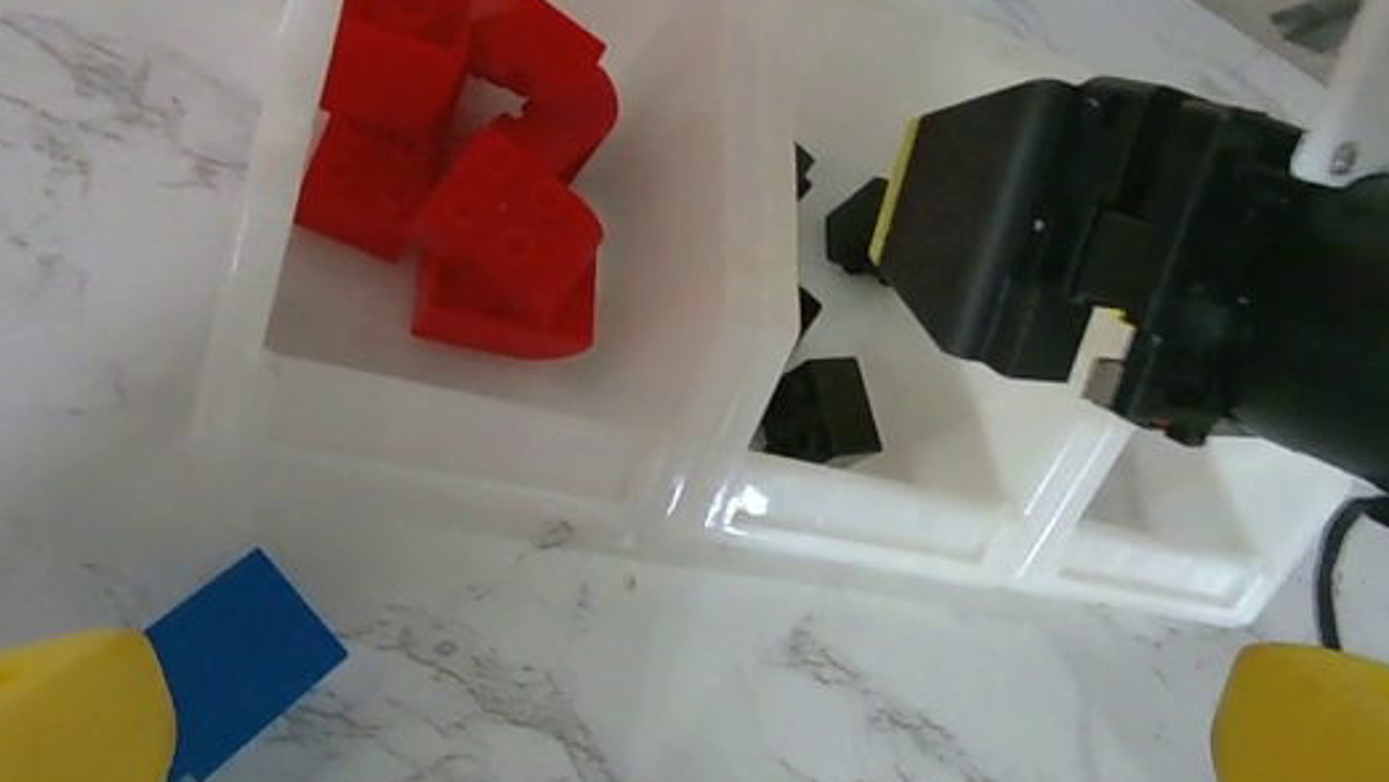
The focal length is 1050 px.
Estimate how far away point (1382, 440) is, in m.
0.179
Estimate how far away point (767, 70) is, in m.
0.293
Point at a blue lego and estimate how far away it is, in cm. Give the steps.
Position in the image: (243, 650)
Opposite edges: (170, 613), (265, 725)
Size in pixels = √((265 - 170)² + (725 - 613)²) = 147 px
Physical size ≈ 3.0 cm
Distance from the camera = focal length × physical size / size in pixels = 1050 × 3.0 / 147 = 21.4 cm
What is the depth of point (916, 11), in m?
0.339
